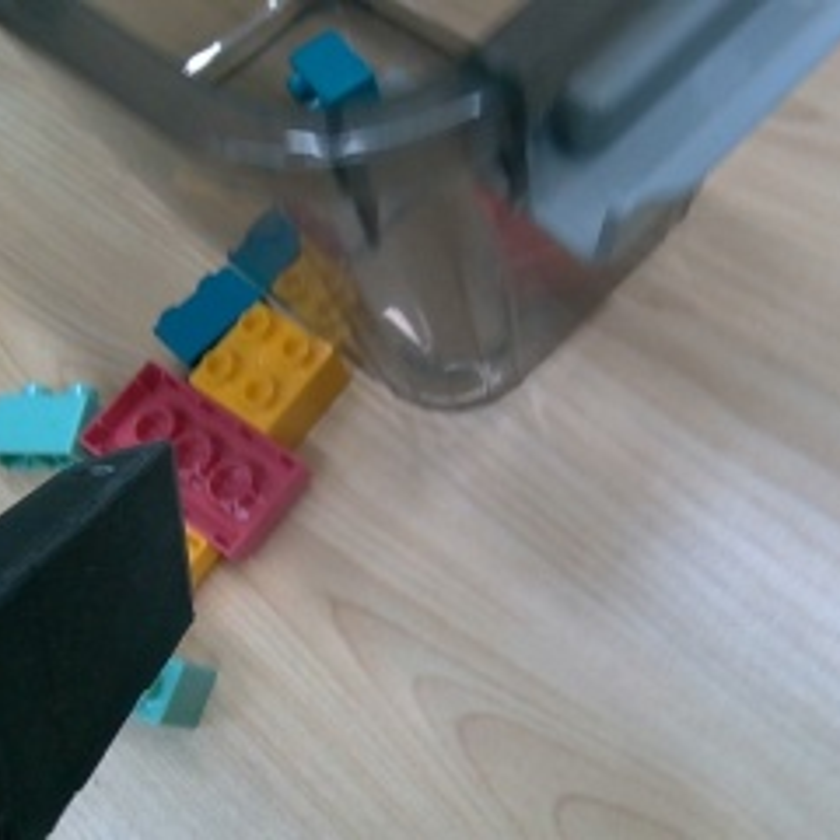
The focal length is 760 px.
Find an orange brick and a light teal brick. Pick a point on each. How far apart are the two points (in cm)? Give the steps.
Orange brick: pixel (271, 372), depth ≈ 21.6 cm
Light teal brick: pixel (40, 421), depth ≈ 22.3 cm
Offset in the image plane ≈ 7.1 cm
Depth offset = 22.3 - 21.6 = 0.7 cm
Distance = √(offset in the image plane² + depth offset²) = √(7.1² + 0.7²) = 7.1 cm
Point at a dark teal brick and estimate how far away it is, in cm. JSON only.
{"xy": [208, 309], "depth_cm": 23.3}
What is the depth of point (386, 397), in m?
0.230
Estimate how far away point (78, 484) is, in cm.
7.7
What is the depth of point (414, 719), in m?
0.190
